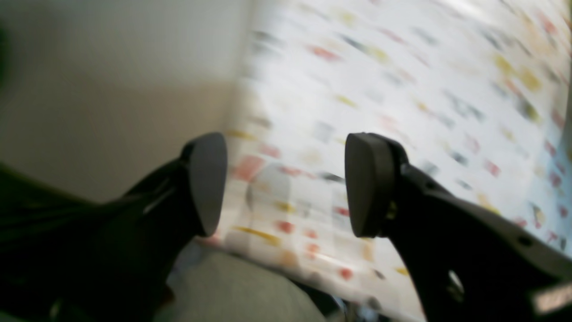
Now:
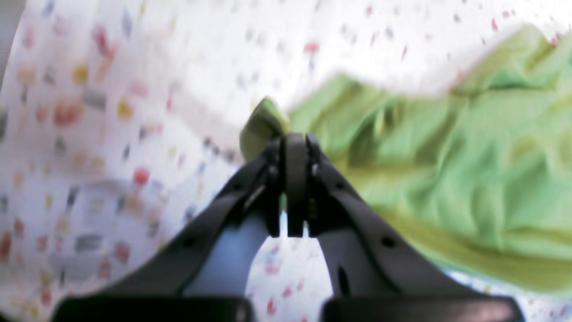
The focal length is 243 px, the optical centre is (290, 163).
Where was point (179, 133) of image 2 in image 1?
[423, 83]
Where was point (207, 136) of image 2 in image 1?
[448, 89]
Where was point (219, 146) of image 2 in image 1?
[459, 101]
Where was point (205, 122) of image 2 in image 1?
[448, 75]
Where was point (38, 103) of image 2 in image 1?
[303, 41]
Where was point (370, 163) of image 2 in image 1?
out of view
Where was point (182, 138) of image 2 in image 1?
[424, 89]
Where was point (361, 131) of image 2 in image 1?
out of view
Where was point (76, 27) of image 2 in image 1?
out of view
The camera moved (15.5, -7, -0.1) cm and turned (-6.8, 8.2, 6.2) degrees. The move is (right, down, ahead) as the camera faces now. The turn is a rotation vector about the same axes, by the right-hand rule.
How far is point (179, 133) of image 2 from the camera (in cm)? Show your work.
In image 1: (423, 83)
Lens distortion: small
Without the rotation = (423, 83) rotated by (6.8, -8.2, -6.2) degrees = (376, 44)
Disparity in x = 376 − 179 = 197 px
Pixels from centre = 376 − 290 = 86 px
Depth = (focal length × move right − pixels from centre × move ahead) / disparity = (243 × 15.5 − 86 × (-0.1)) / 197 = (3766.5 − (-8.6)) / 197 = 3775.1 / 197 = 19.2 cm
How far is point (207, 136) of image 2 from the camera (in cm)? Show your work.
In image 1: (448, 89)
Lens distortion: small
Without the rotation = (448, 89) rotated by (6.8, -8.2, -6.2) degrees = (399, 49)
Disparity in x = 399 − 207 = 192 px
Pixels from centre = 399 − 290 = 109 px
Depth = (focal length × move right − pixels from centre × move ahead) / disparity = (243 × 15.5 − 109 × (-0.1)) / 192 = (3766.5 − (-10.9)) / 192 = 3777.4 / 192 = 19.7 cm
